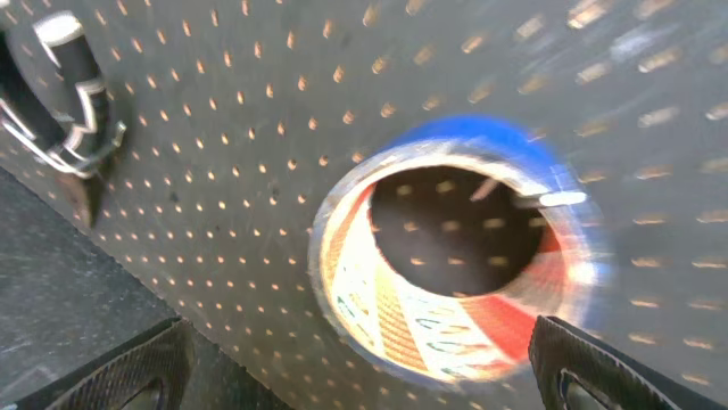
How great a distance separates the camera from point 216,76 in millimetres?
181

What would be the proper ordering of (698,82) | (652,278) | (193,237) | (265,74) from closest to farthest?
(698,82), (652,278), (265,74), (193,237)

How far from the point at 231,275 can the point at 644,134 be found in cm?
22.5

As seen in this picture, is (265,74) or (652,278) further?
(265,74)

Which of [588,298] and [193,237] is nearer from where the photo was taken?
[588,298]

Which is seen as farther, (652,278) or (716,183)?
(652,278)

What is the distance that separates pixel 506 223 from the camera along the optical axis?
0.157m

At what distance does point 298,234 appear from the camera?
20.6cm

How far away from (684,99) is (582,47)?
0.035m

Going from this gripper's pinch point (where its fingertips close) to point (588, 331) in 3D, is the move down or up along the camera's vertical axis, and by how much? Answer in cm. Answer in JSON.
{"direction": "down", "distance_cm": 2.4}

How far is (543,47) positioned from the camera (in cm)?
12.7

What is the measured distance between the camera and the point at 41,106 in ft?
0.667

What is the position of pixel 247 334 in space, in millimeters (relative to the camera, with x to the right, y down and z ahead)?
(-80, 88, 260)

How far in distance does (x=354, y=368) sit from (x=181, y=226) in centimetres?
14.3

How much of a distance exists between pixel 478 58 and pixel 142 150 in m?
0.196

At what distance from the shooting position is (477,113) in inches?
5.67

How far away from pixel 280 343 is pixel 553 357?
0.651ft

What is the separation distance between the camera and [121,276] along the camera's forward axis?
0.283 meters

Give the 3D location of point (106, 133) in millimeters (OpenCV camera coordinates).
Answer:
(-146, -43, 211)

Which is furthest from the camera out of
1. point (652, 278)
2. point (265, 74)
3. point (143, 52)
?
point (143, 52)

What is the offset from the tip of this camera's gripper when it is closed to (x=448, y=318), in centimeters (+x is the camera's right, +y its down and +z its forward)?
(3.9, 1.9, 6.8)

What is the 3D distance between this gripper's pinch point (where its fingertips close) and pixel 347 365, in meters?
0.150

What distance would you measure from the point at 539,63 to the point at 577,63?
1.2cm

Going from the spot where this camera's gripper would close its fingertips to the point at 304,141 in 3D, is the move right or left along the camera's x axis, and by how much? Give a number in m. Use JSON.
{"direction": "left", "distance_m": 0.028}

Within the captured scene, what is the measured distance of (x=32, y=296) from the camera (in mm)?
252

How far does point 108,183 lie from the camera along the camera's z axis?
9.85 inches

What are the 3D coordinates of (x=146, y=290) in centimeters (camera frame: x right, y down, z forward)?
(-16.5, 6.3, 28.3)
